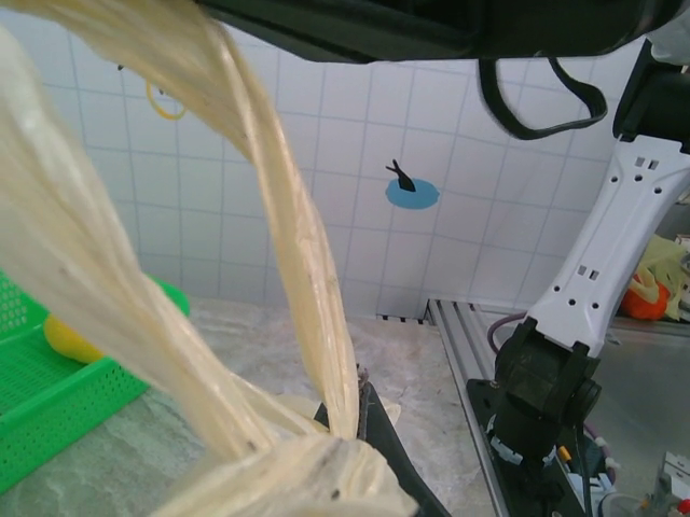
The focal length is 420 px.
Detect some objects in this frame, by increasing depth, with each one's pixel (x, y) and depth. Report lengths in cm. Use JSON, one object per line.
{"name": "green plastic basket", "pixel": [49, 400], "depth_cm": 31.6}
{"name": "yellow fruit", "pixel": [66, 341], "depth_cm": 46.4}
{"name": "blue round wall hook", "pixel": [404, 192], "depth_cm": 67.0}

